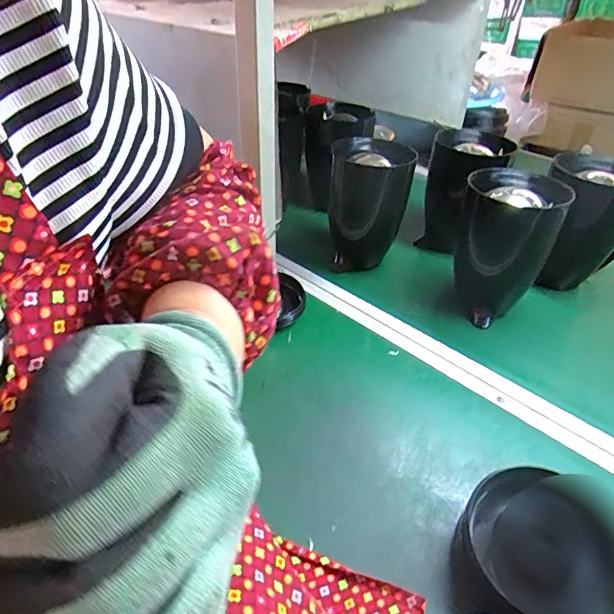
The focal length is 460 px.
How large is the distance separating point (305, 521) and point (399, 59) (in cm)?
100.5

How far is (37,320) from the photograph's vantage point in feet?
0.723

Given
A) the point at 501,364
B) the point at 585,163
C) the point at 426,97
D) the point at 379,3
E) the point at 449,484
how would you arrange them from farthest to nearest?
the point at 426,97 > the point at 379,3 > the point at 585,163 > the point at 501,364 > the point at 449,484

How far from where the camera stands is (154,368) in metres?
0.154

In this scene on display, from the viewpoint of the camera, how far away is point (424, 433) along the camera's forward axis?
51.2cm

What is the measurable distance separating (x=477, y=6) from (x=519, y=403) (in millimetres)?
764

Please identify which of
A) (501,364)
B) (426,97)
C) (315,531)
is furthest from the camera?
(426,97)

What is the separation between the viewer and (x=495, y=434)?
51.4cm

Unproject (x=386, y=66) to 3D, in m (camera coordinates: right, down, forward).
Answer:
(0.186, -0.567, 1.080)

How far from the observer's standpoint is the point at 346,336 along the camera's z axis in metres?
0.644

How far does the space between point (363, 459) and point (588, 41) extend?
1.324m

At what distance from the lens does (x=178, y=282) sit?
0.248m

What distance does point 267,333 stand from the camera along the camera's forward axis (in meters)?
0.283

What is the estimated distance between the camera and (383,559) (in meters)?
0.400

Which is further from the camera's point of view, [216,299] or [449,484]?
[449,484]

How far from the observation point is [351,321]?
2.166 ft

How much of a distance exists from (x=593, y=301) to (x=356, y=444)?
0.540 meters

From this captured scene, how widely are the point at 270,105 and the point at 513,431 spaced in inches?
19.94

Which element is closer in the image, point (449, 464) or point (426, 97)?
point (449, 464)

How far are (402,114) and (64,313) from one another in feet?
3.349

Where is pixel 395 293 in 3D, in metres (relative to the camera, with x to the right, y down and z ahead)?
(0.143, -0.023, 0.741)

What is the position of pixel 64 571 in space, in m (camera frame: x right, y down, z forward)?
(-0.061, 0.066, 0.114)

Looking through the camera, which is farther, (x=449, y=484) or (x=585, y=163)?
(x=585, y=163)
